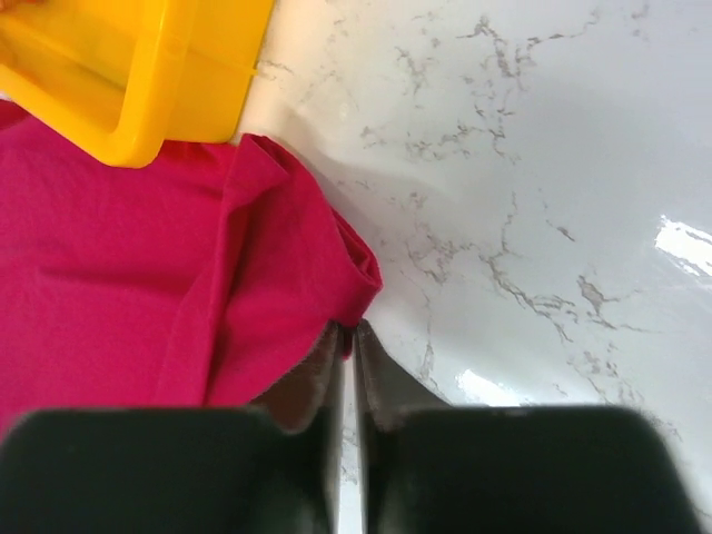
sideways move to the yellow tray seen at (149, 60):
Left 0.065 m.
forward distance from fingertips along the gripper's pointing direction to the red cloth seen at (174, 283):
0.065 m.
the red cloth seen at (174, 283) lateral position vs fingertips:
Left 0.094 m.
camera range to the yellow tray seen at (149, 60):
0.142 m.
